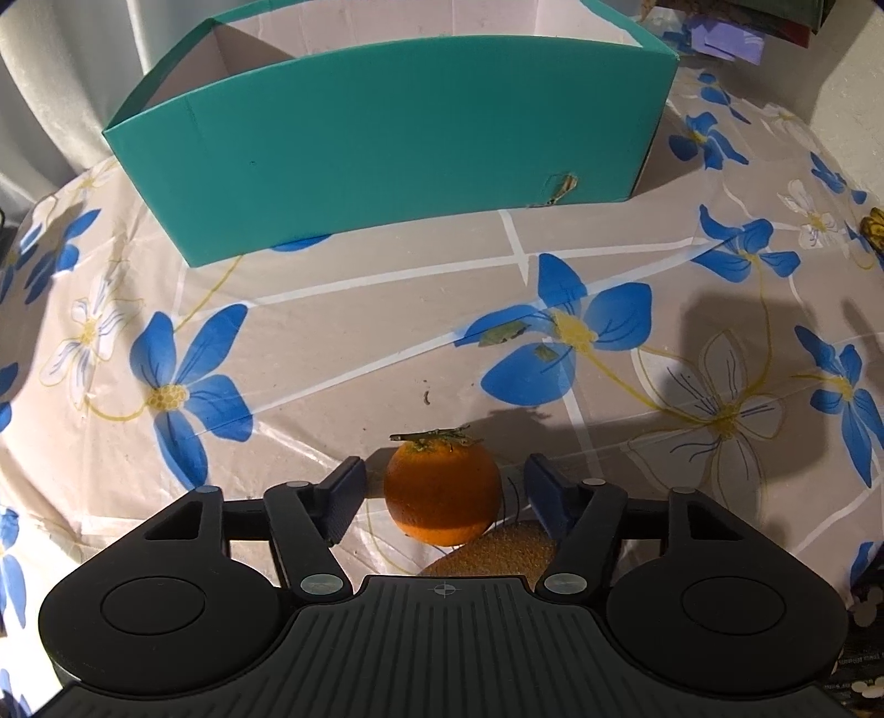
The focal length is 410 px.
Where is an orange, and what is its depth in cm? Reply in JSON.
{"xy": [440, 479], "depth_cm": 13.0}
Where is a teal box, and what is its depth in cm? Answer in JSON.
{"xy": [290, 120], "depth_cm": 14.9}
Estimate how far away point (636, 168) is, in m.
0.207
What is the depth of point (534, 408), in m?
0.175
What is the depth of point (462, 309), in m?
0.198
